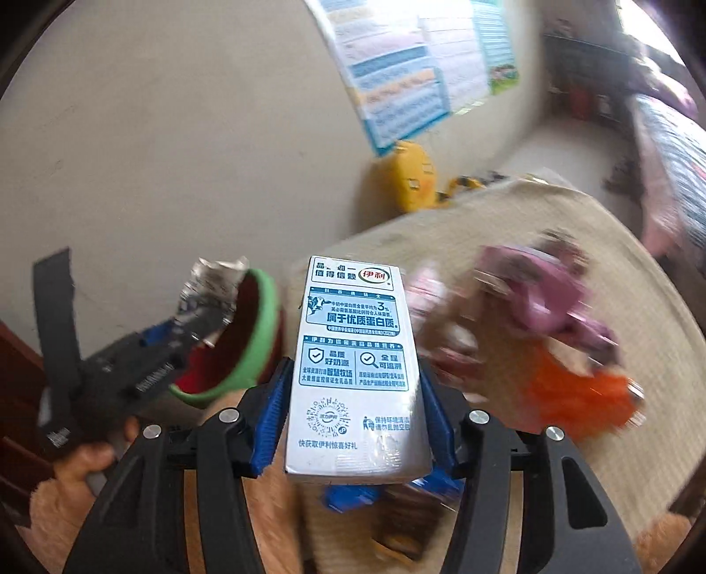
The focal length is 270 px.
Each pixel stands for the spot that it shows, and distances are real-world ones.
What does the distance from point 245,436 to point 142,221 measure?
20.96 inches

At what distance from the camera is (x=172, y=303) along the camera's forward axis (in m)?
0.52

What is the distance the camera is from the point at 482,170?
103.5 centimetres

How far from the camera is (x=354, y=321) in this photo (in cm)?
12.0

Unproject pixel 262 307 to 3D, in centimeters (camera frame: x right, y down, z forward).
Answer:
(-11.5, 1.2, 32.8)

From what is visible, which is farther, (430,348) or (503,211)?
(503,211)

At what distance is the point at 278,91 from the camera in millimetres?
432

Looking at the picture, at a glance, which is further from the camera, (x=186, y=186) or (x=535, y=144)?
(x=535, y=144)

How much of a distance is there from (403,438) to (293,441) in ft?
0.13

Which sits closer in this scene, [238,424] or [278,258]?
[238,424]

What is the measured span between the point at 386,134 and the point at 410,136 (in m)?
0.10

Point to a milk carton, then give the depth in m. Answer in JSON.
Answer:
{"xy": [355, 366], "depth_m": 0.105}

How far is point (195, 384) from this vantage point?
40.1 cm

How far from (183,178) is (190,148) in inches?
2.40

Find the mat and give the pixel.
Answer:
(639, 282)

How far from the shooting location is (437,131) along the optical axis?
76.5cm

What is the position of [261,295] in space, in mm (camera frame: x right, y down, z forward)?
(-120, -3, 343)

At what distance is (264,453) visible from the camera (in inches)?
2.75

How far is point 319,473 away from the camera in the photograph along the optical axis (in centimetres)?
7.6
